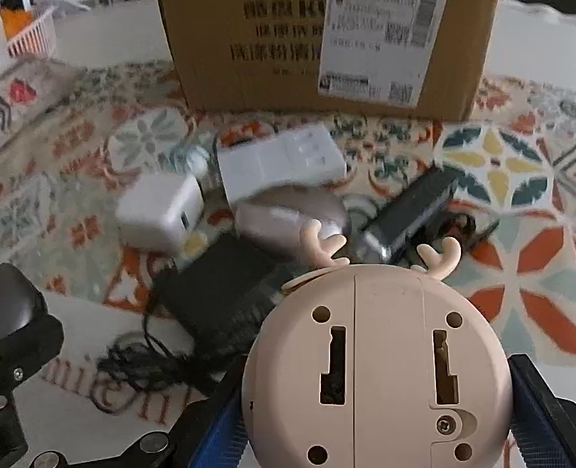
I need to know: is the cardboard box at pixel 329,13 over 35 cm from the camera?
no
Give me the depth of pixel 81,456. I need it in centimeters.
16.9 cm
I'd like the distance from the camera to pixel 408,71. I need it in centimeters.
25.3 cm
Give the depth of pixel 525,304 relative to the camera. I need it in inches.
7.3 in
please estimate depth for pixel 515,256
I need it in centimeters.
20.6 cm
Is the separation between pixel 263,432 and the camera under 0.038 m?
no
